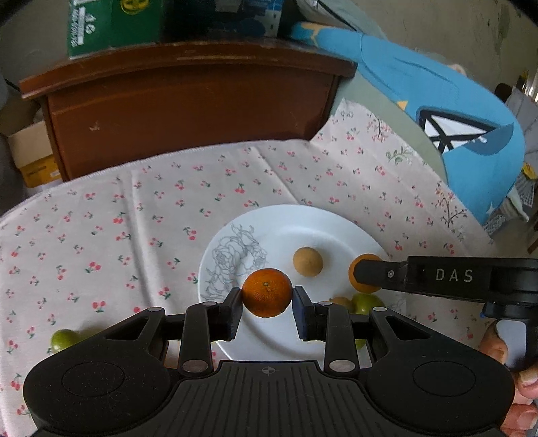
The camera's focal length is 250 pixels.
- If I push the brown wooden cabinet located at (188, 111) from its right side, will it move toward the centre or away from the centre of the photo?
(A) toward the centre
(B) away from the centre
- B
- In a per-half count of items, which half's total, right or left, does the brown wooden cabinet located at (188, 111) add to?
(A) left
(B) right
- A
